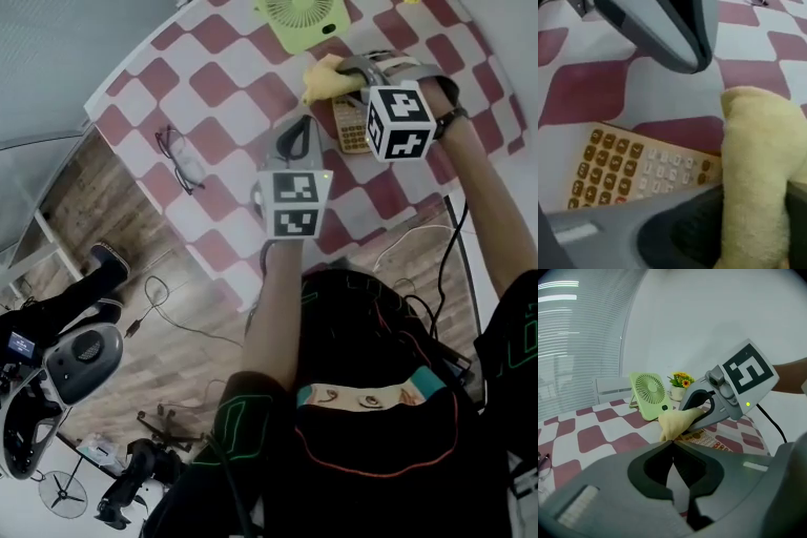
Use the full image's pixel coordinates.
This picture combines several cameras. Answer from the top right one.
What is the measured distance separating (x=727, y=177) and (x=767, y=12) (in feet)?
0.933

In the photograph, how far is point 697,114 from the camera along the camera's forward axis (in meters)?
0.151

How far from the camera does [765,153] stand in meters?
0.089

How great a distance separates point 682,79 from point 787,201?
139 mm

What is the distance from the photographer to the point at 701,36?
0.317ft

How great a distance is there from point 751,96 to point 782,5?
300mm

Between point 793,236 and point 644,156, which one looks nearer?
point 793,236

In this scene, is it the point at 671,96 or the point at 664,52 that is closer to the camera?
the point at 664,52

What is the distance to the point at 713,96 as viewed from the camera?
0.156 meters

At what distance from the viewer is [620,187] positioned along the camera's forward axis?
130 millimetres

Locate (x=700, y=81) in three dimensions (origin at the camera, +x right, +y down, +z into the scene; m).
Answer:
(0.025, -0.053, 0.162)

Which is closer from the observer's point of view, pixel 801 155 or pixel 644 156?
pixel 801 155

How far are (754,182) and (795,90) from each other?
141 millimetres

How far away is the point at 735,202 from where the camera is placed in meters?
0.089

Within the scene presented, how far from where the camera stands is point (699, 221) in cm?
8.1

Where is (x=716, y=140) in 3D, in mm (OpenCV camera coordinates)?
(37, 6, 143)

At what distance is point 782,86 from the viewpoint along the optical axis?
6.07 inches

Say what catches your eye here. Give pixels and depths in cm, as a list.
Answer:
- folded yellow cloth (757,172): 8.9 cm
- orange-keyed calculator (642,169): 13.2 cm
